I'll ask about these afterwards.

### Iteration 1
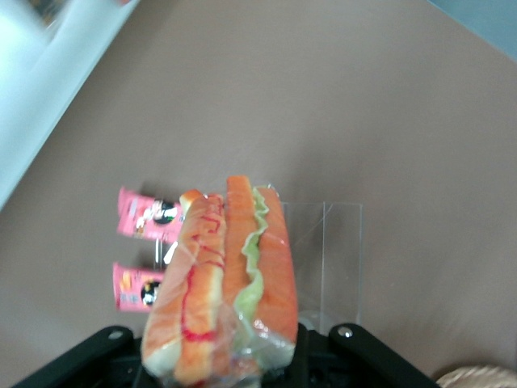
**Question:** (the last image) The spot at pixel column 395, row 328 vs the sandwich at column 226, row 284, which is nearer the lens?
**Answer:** the sandwich at column 226, row 284


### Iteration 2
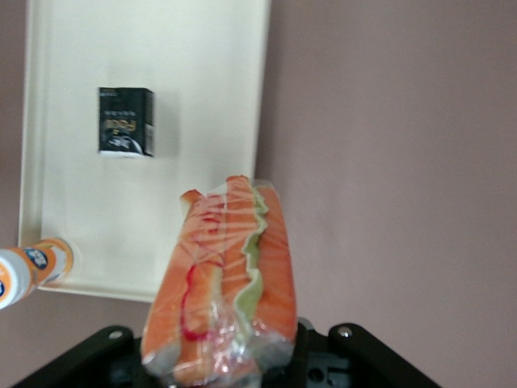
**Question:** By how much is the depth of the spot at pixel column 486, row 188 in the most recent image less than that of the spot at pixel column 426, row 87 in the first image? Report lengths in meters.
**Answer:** 0.11 meters

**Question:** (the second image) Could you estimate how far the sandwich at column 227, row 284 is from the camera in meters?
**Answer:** around 0.09 meters

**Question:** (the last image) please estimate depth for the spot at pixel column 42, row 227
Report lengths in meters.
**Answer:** around 0.37 meters

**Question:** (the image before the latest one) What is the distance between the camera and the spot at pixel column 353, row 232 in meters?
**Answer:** around 0.45 meters

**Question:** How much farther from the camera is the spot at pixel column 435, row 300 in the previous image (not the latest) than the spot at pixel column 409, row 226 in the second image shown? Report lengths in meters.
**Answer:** 0.10 meters

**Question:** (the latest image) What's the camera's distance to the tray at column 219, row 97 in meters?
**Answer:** around 0.35 meters

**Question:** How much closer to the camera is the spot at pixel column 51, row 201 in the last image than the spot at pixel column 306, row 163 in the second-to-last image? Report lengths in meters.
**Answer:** 0.09 meters

